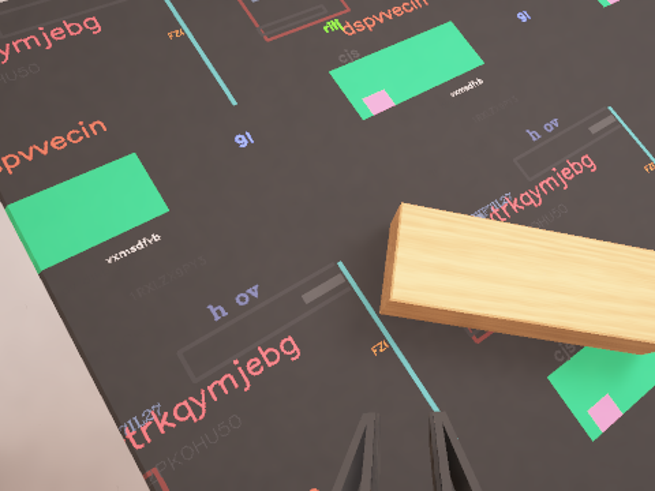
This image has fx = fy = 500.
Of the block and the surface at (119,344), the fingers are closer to the block.
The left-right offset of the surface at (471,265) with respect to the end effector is 1.1in right.
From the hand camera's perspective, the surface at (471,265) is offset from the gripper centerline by 0.3in up.
